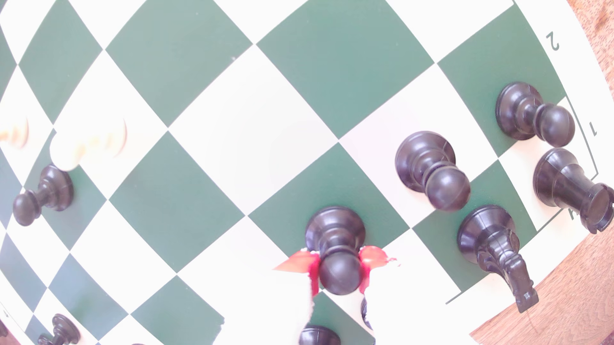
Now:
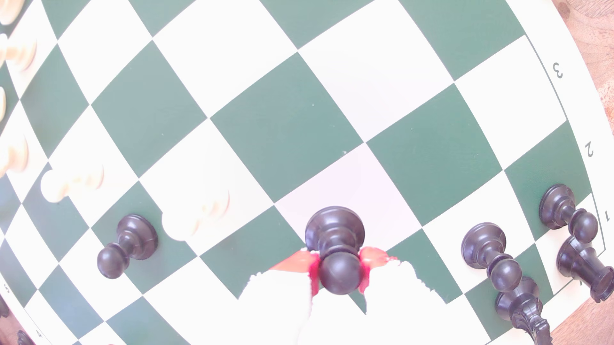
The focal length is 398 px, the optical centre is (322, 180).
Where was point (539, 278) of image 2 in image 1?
[513, 208]
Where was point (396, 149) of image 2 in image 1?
[292, 49]
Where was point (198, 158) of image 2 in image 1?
[98, 93]
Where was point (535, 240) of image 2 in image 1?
[498, 155]
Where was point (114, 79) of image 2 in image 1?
[34, 37]
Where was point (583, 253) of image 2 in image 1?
[565, 170]
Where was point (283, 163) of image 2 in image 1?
[172, 82]
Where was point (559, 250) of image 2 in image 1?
[535, 171]
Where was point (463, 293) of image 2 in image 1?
[411, 228]
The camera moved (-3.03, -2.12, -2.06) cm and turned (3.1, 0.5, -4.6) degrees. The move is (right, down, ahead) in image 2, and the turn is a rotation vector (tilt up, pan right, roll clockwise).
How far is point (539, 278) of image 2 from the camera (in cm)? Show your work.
In image 1: (513, 208)
Lens distortion: too large to triangulate
Depth by eye ~ 14.0 cm
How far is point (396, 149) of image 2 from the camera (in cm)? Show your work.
In image 1: (292, 49)
Lens distortion: too large to triangulate
Depth by eye ~ 12.6 cm
